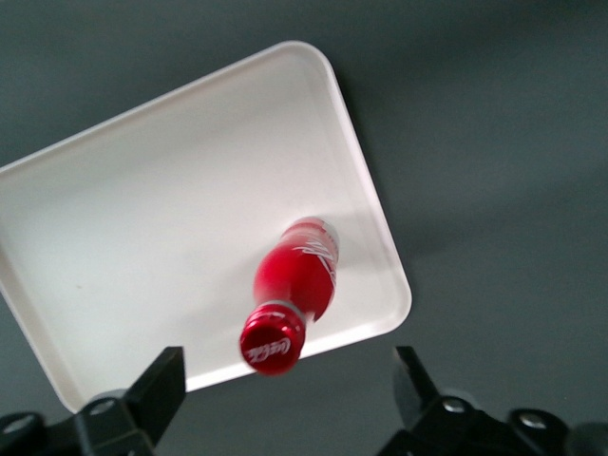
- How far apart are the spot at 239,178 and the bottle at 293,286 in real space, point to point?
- Just about 14.4 centimeters.
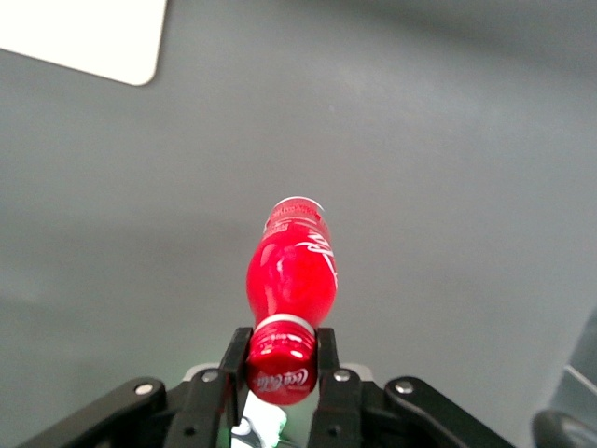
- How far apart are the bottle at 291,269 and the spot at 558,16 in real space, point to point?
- Just about 73.0 centimeters.
